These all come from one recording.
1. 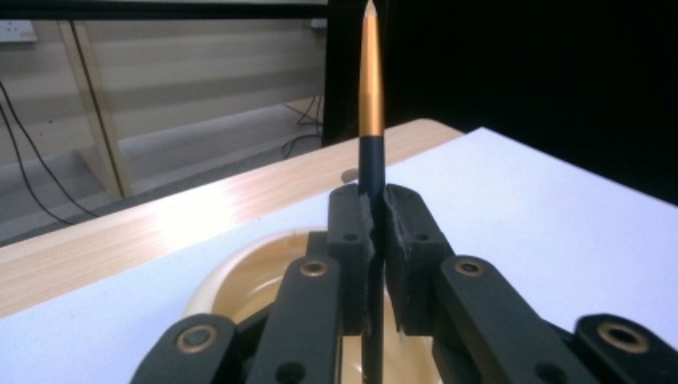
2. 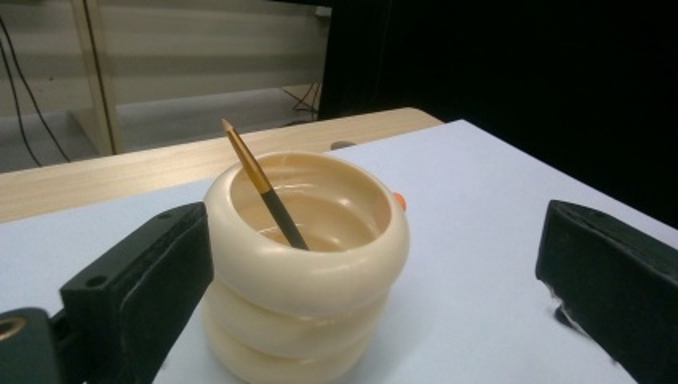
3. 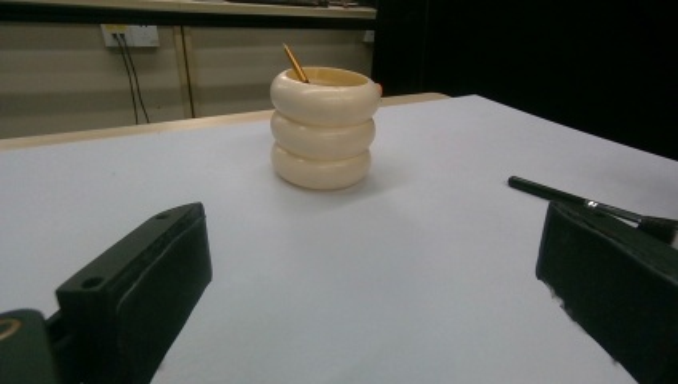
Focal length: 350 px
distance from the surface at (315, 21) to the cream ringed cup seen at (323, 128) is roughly 1.061 m
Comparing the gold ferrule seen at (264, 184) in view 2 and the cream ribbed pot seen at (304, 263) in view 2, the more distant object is the gold ferrule.
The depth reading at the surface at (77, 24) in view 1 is 0.988 m.
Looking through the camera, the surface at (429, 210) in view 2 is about 0.355 m away.
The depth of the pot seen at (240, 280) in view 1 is 0.128 m.
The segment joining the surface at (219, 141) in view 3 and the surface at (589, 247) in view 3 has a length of 0.400 m.
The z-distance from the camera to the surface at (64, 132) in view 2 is 1.279 m.
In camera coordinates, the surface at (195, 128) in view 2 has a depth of 1.622 m.
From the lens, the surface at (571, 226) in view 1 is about 0.344 m away.
